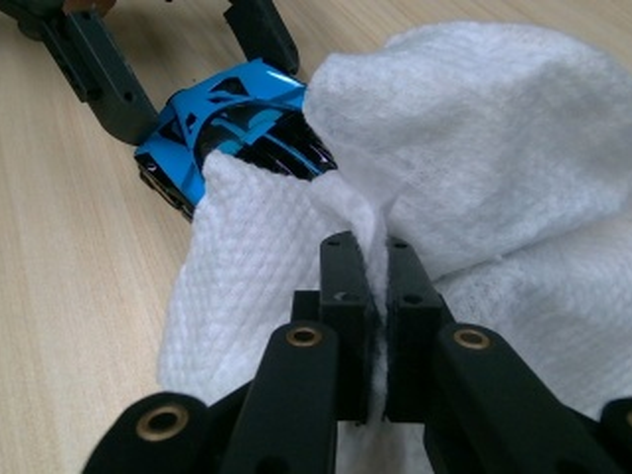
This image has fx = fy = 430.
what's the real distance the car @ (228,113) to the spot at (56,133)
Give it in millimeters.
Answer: 91
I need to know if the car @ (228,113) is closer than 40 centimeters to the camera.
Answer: yes
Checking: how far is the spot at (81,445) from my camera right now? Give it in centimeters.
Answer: 12.4
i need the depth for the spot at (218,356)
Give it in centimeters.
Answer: 10.6
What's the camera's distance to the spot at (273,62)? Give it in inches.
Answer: 7.5
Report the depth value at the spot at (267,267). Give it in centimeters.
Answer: 11.9
